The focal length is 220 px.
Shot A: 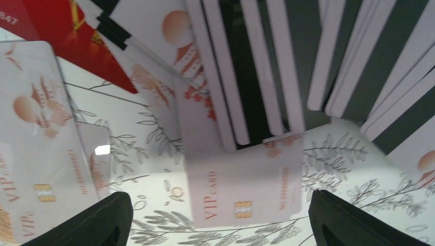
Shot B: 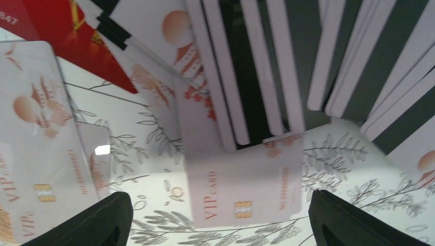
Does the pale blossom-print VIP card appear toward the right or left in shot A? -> left
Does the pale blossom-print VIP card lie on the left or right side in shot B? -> left
